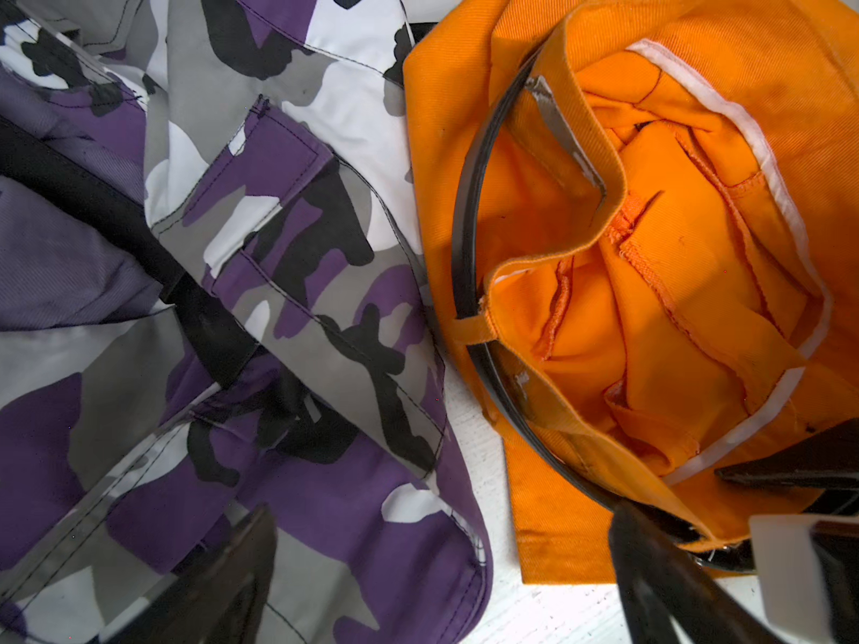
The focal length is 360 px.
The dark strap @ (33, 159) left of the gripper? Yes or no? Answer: Yes
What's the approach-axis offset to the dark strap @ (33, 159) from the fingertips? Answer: 171 mm
